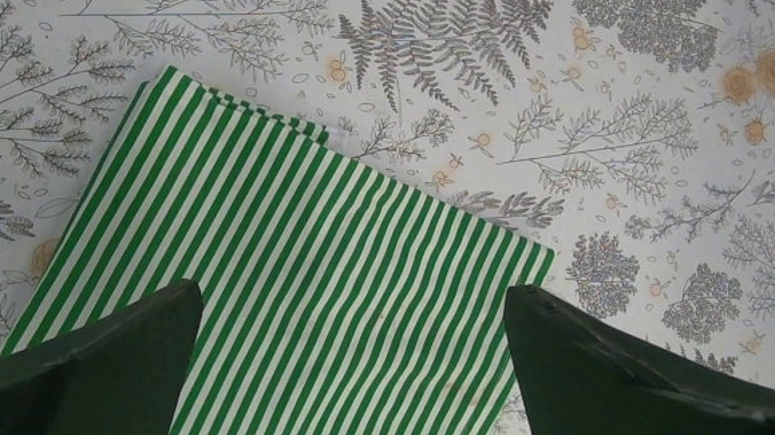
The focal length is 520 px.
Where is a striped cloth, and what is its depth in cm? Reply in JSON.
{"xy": [352, 379], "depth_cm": 31.3}
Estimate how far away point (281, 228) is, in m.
0.308
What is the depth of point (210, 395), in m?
0.295
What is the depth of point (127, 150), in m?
0.277
